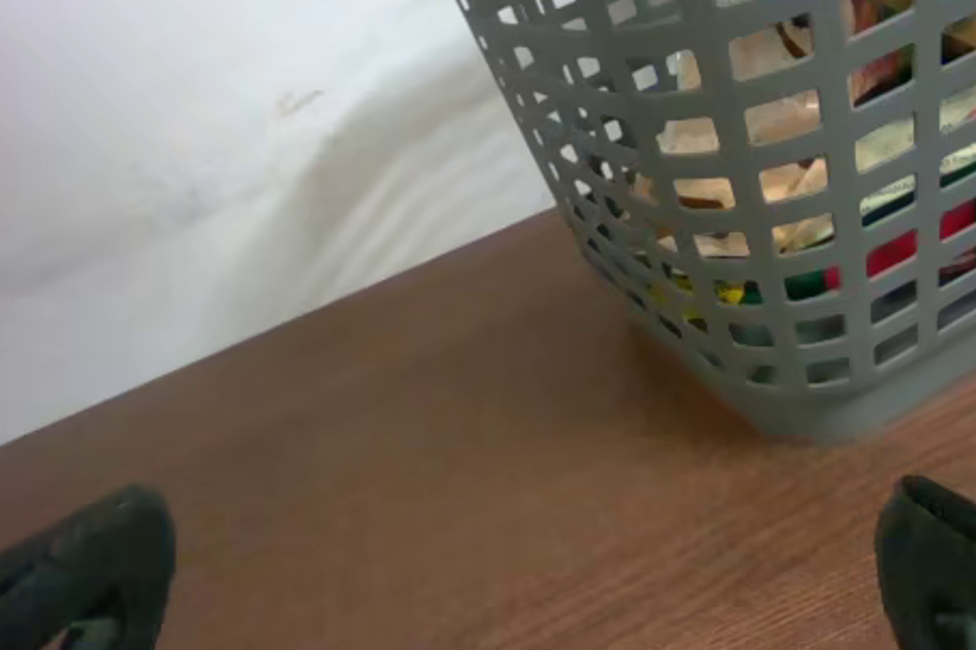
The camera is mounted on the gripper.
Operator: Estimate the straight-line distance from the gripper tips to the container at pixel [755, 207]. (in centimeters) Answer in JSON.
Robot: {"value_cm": 16.4}
